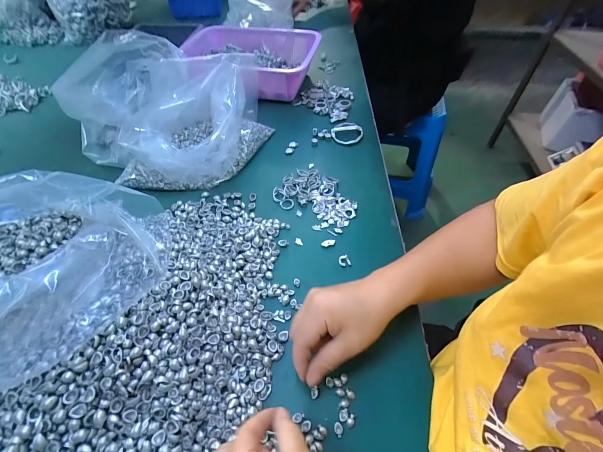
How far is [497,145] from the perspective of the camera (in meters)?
1.467

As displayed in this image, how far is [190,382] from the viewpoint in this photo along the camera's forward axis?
0.939 ft

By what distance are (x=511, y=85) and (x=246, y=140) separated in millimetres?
1662

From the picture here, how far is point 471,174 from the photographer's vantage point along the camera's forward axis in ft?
4.799

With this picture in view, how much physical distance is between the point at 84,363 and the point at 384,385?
0.290 metres

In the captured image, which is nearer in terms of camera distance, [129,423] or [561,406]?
[561,406]

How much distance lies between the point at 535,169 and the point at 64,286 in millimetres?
1801

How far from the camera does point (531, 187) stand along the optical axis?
292 millimetres

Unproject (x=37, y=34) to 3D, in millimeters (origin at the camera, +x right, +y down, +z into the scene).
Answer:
(-816, -593, 917)

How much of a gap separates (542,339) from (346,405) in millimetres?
181

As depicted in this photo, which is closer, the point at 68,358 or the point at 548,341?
the point at 548,341

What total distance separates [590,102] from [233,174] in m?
1.346

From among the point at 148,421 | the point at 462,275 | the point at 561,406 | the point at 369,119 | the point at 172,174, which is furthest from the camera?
the point at 369,119

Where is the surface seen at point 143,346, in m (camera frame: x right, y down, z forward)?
(-0.156, 0.120, 0.294)

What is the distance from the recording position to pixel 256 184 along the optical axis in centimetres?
50.0

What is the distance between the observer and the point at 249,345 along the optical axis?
12.63 inches

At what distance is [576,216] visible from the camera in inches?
7.76

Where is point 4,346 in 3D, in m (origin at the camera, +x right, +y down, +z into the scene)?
(-0.290, 0.118, 0.290)

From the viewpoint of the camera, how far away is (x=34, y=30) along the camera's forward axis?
929mm

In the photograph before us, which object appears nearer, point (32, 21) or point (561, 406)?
point (561, 406)

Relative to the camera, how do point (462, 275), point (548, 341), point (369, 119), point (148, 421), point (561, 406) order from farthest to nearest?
point (369, 119), point (462, 275), point (148, 421), point (548, 341), point (561, 406)

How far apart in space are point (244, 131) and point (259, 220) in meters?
0.195

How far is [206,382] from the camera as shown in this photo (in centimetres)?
29.5
